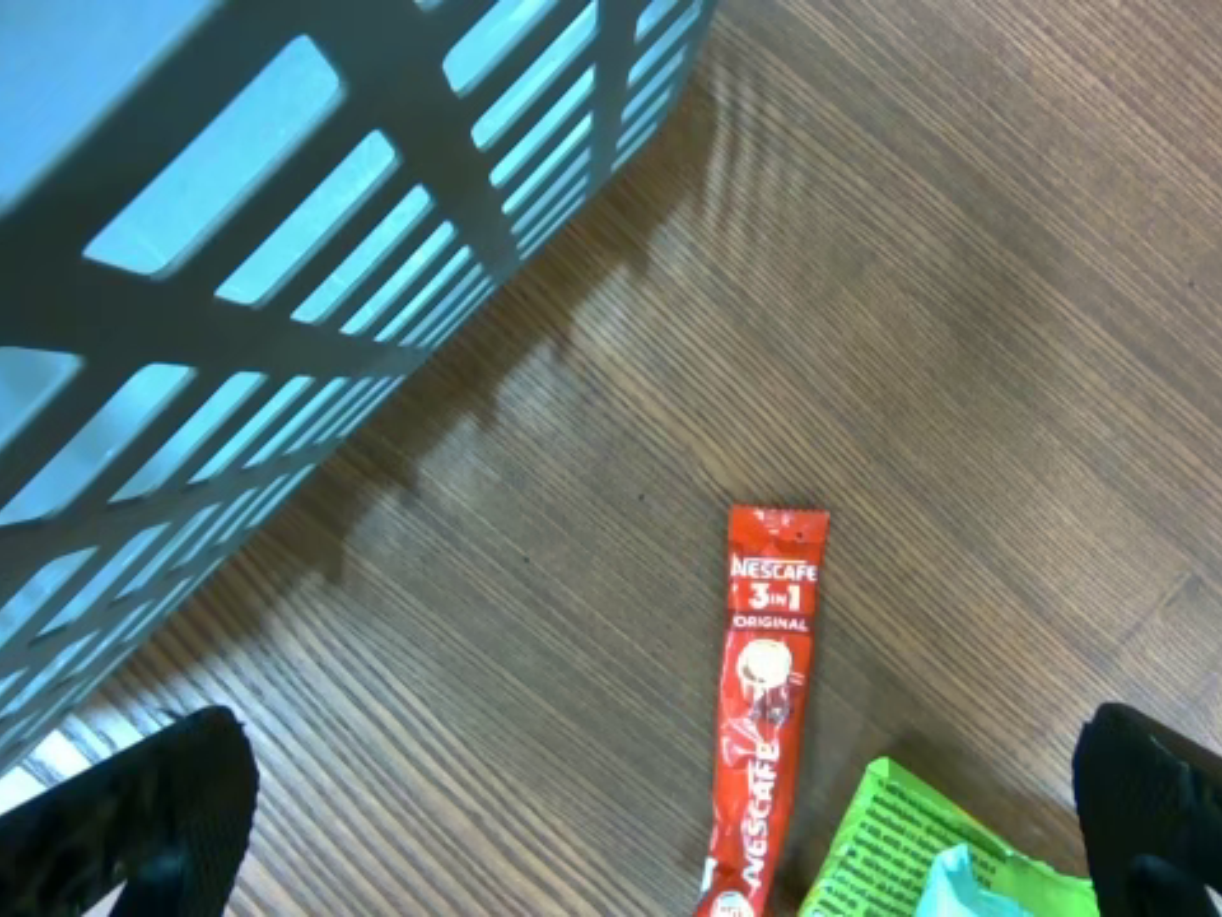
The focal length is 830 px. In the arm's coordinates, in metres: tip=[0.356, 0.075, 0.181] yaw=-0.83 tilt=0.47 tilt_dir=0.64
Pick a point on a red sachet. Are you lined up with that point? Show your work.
Red sachet: at (777, 536)
Going straight down, the gripper lands at: (640, 561)
Error right in the picture ~ 0.048 m
Error up in the picture ~ 0.009 m
Picture right, in the arm's axes = (cos(yaw), sin(yaw)) = (cos(-0.83), sin(-0.83)) = (0.675, -0.738)
Picture up, in the arm's axes = (-sin(yaw), cos(yaw)) = (0.738, 0.675)
Move = error right * picture right + error up * picture up = 0.048 * (0.675, -0.738) + 0.009 * (0.738, 0.675) = (0.039, -0.029) m
Goal = tip + move = (0.356, 0.075) + (0.039, -0.029) = (0.395, 0.046) m
Distance to move = sqrt(0.039**2 + (-0.029)**2) = 0.049 m
Lined up (within 0.02 m)? 0.049 >= 0.02, so no
